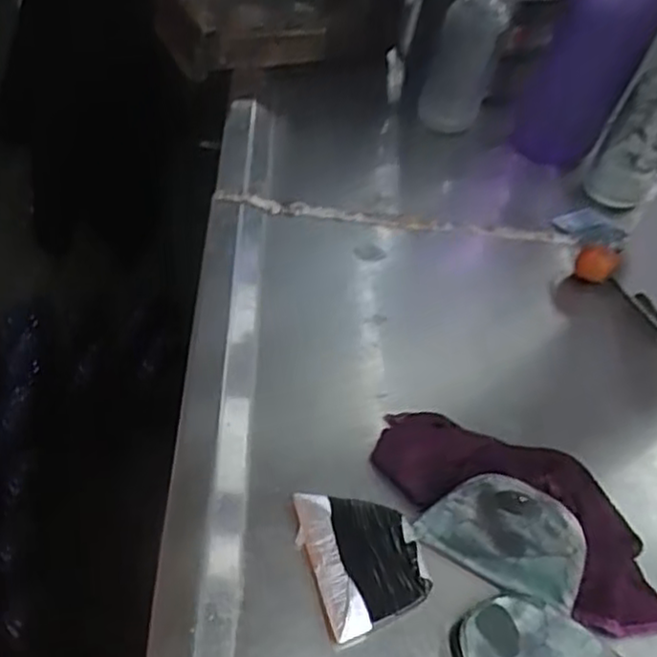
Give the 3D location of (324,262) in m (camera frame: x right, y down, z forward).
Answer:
(-0.008, -0.047, 0.600)

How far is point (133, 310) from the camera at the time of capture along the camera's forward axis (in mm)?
1019

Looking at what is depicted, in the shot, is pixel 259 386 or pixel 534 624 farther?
pixel 259 386

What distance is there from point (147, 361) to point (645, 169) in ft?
2.045

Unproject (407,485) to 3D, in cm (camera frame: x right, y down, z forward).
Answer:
(4.5, 9.4, 41.9)

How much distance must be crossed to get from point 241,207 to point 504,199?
25.0 centimetres

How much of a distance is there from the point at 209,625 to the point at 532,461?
0.200 m

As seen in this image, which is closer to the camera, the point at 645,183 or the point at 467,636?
the point at 467,636

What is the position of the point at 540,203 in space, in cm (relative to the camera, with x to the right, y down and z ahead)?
(17.9, -10.0, 70.6)

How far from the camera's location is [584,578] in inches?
15.10

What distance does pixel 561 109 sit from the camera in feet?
2.346

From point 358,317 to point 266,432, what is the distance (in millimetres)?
132

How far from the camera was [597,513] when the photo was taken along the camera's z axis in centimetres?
40.4

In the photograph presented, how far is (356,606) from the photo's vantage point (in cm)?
35.0

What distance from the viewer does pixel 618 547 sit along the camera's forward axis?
15.75 inches

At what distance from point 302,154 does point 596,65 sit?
0.253 m

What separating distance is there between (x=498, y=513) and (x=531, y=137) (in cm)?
44.0

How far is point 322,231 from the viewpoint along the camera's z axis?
0.610 metres

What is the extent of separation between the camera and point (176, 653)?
31.1cm

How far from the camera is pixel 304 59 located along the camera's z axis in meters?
0.816
